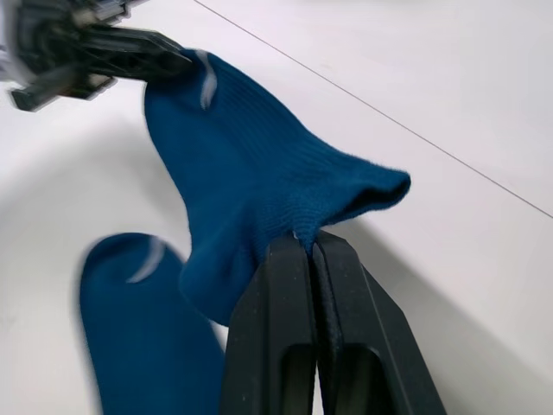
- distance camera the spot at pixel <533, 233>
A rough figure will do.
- 22 cm
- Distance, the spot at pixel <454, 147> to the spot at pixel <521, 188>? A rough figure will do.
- 6 cm
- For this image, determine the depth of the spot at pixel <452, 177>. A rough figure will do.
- 26 cm
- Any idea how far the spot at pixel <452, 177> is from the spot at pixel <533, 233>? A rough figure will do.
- 6 cm
